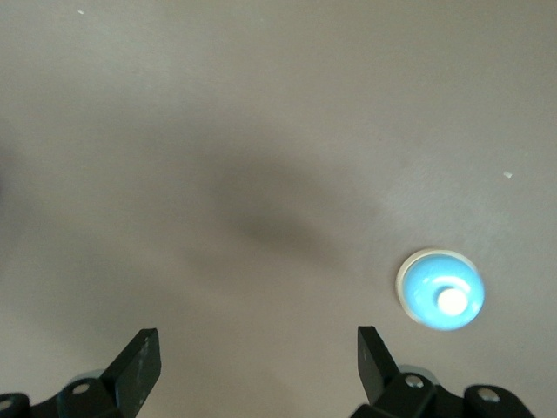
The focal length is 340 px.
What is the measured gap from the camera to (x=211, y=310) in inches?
12.41

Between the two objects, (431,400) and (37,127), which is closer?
(431,400)

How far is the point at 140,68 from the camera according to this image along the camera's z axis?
12.12 inches

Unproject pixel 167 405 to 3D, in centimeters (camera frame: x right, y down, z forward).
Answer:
(-11.2, 19.3, 33.1)

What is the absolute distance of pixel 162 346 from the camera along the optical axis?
1.074 ft

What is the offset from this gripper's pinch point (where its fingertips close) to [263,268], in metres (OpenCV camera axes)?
(-0.005, -0.007, 0.139)

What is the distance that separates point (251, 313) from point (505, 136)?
0.845 feet

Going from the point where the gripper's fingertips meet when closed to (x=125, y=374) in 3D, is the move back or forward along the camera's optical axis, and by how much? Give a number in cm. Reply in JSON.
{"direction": "back", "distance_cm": 4.8}

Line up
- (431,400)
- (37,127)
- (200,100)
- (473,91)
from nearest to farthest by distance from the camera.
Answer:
1. (431,400)
2. (473,91)
3. (200,100)
4. (37,127)

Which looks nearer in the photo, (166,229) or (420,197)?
(420,197)

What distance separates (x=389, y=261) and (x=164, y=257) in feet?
0.67

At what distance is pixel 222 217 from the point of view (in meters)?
0.31

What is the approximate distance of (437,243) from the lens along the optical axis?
0.28 meters

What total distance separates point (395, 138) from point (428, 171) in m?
0.04

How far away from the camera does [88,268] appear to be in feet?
1.10

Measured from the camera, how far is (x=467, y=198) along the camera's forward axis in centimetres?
26.9

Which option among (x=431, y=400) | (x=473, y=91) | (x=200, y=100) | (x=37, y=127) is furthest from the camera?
(x=37, y=127)

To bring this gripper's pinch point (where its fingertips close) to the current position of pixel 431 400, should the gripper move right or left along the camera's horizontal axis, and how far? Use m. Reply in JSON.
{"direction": "right", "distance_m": 0.054}

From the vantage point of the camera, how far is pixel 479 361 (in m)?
0.28

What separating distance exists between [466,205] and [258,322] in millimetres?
204

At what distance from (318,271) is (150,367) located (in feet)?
0.59

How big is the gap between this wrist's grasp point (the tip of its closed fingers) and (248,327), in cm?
15.6

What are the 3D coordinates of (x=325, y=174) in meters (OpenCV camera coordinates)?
(0.038, -0.030, 0.287)

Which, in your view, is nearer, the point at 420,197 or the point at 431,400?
the point at 431,400

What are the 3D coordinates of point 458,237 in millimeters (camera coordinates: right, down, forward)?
(145, 22, 273)

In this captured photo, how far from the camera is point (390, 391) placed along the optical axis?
0.328 ft

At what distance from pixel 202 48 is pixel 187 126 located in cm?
7.0
